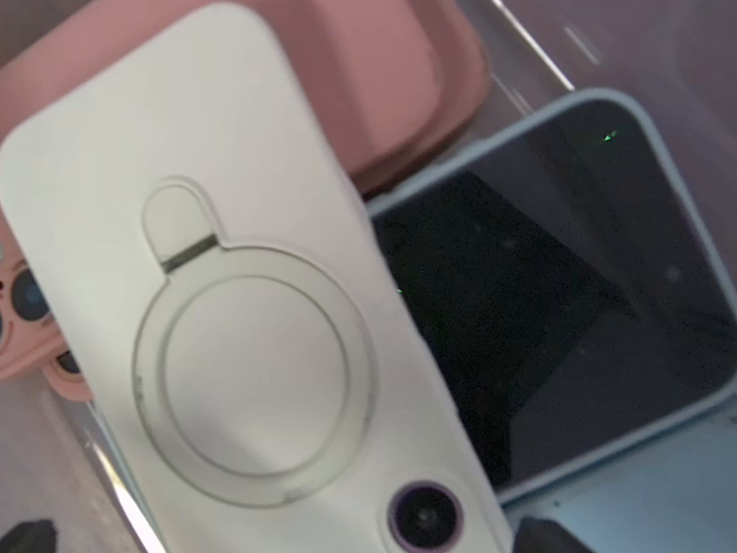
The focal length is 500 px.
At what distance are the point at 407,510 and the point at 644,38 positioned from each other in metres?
0.131

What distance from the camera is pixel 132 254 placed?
11.1cm

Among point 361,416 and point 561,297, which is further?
point 561,297

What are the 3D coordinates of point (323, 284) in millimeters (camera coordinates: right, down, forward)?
(-11, 2, 116)

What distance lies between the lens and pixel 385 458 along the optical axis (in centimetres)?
12.0

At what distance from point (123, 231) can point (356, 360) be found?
0.063 meters

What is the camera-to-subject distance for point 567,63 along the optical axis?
5.96 inches

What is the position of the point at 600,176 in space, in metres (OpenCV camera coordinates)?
(0.059, -0.025, 0.149)

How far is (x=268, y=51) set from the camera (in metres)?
0.112

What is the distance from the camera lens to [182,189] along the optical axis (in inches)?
4.39

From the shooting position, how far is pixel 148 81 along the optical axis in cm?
11.0

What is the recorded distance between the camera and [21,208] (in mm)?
108

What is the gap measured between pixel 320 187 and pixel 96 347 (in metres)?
0.066

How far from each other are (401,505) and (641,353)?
2.94 inches

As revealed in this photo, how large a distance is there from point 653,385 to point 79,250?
151 millimetres

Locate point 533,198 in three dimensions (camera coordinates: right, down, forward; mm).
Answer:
(42, -20, 148)

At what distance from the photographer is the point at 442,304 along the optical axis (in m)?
0.146

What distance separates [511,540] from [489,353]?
1.68 inches

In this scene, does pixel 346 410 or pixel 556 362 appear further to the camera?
pixel 556 362

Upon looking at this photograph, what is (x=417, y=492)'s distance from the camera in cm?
12.1

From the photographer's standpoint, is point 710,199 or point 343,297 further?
point 710,199
